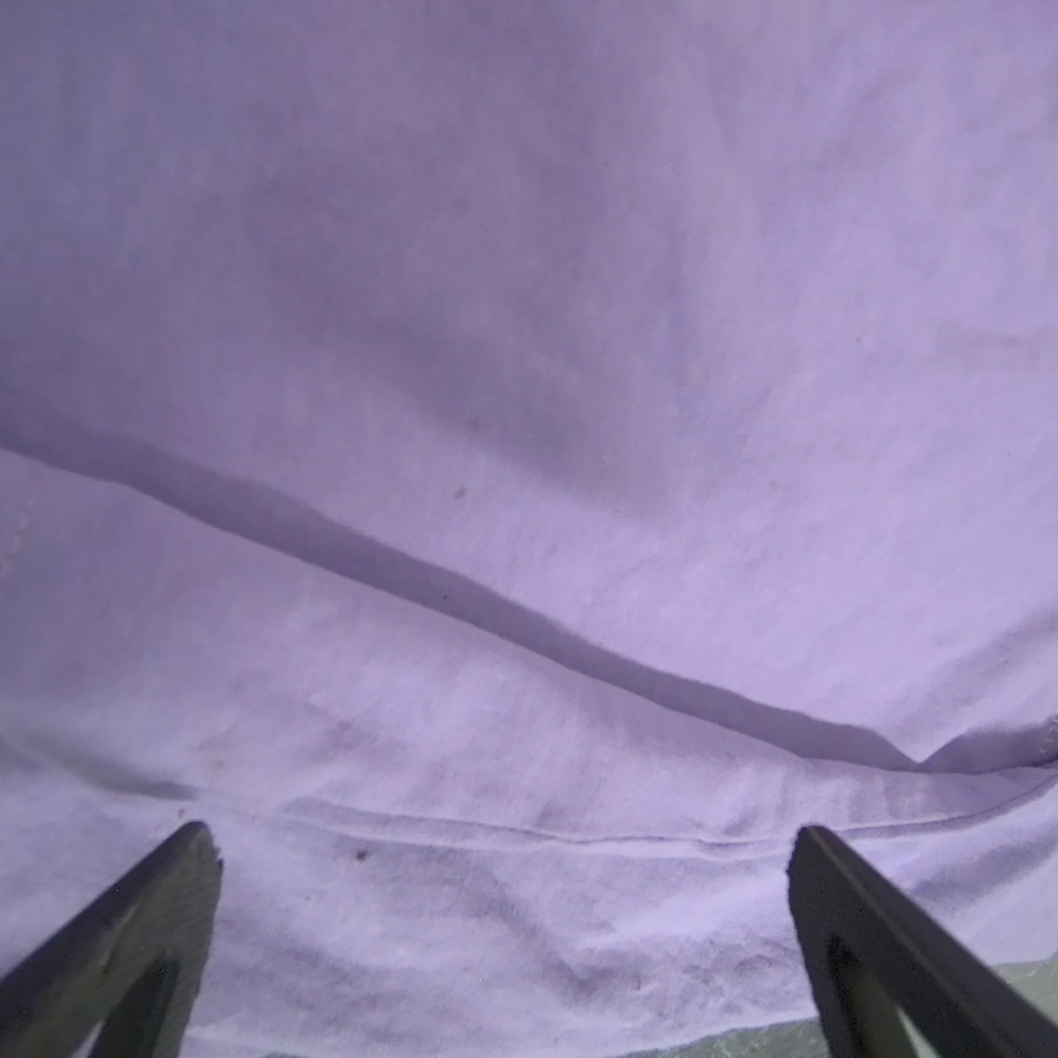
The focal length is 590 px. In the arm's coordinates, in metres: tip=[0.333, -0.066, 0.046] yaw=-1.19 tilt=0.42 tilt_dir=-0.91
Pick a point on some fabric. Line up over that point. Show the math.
Fabric: pixel (460, 368)
Spot straight below the gripper: (437, 735)
Gap right in the image ≈ 0.008 m
Gap up in the image ≈ 0.069 m
Image right, in the arm's axes = (cos(yaw), sin(yaw)) = (cos(-1.19), sin(-1.19)) = (0.372, -0.928)
Image up, in the arm's axes = (-sin(yaw), cos(yaw)) = (0.928, 0.372)
Move = gap right × image right + gap up × image up = 0.008 × (0.372, -0.928) + 0.069 × (0.928, 0.372) = (0.067, 0.018) m
New position = tip + move = (0.333, -0.066) + (0.067, 0.018) = (0.400, -0.048) m
Length of the move = √(0.067² + 0.018²) = 0.069 m
Already lined up (within 0.02 m)? 0.069 ≥ 0.02, so no
